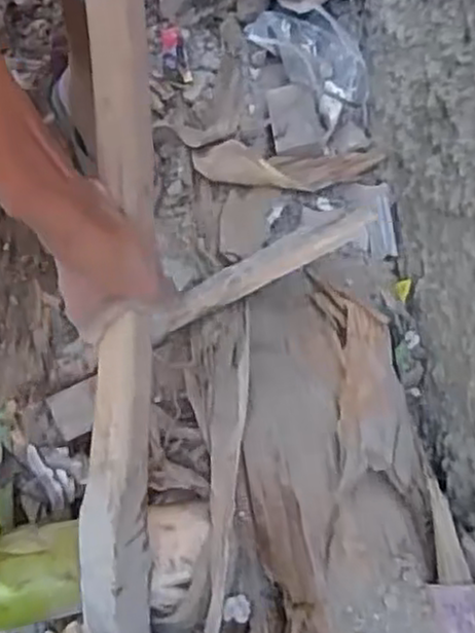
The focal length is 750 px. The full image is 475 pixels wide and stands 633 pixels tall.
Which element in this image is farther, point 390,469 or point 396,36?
point 396,36

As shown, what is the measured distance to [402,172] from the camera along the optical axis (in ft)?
3.039

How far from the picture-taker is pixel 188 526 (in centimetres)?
67.0

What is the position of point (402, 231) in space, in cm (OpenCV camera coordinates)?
(18.8, -9.9, 90.8)

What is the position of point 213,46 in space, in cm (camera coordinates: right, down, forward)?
(-3.9, -38.8, 108.5)

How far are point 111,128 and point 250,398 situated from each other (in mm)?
358

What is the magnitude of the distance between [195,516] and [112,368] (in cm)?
21.1

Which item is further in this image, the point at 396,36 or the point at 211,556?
the point at 396,36

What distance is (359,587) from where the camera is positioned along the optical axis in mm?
598

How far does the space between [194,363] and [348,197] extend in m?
0.321

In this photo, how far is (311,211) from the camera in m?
0.966

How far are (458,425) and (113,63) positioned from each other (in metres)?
0.472

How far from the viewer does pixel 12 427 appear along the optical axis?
82.8cm

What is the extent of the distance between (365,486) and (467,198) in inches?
11.60

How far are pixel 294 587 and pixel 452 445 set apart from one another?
0.225m

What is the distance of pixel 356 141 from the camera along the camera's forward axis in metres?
1.058

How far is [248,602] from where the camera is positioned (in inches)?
25.40

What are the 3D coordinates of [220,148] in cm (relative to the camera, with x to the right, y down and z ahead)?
(-2.6, -22.3, 100.2)

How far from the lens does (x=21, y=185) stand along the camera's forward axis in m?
0.423

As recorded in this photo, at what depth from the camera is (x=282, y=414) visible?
2.406 ft
